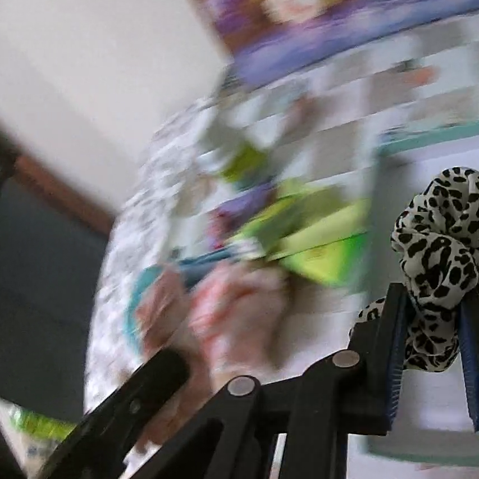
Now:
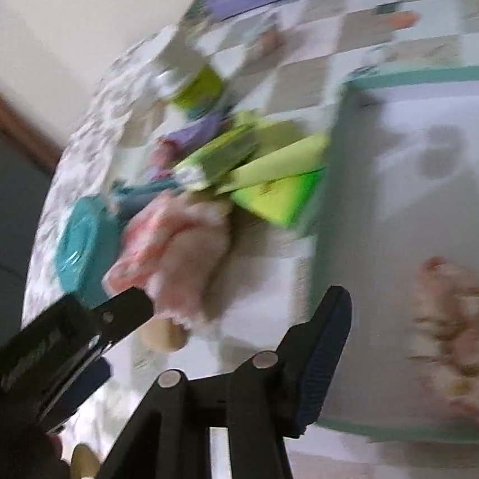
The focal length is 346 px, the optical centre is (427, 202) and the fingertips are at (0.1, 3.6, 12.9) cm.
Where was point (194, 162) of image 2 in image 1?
[249, 235]
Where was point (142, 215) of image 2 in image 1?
[204, 284]
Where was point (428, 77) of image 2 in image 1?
[452, 135]
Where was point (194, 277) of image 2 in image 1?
[258, 335]
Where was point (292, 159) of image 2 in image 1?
[337, 225]
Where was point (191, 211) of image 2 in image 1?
[250, 278]
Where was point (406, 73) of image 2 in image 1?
[431, 133]
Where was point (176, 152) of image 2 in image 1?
[229, 223]
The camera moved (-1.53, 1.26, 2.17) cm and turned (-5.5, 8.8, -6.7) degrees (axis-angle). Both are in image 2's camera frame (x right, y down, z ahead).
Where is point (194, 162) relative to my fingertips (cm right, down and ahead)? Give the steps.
In image 1: (249, 235)
Lens distortion: too large to triangulate
Estimated depth ≈ 19.6 cm
Right of the camera ≈ -15.9 cm
Down from the camera ≈ -2.7 cm
Offset = (right, down, depth) - fingertips = (-15.9, -2.7, 19.6) - (0.1, 3.6, 12.9) = (-16.0, -6.3, 6.7) cm
If I closed now, would that point be between the fingertips? no
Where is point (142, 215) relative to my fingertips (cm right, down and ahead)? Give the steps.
In image 1: (204, 284)
Lens distortion: too large to triangulate
Estimated depth ≈ 19.0 cm
Right of the camera ≈ -21.0 cm
Down from the camera ≈ 1.0 cm
Offset = (right, down, depth) - fingertips = (-21.0, 1.0, 19.0) - (0.1, 3.6, 12.9) = (-21.1, -2.6, 6.1) cm
If I closed now, would that point be between the fingertips? no
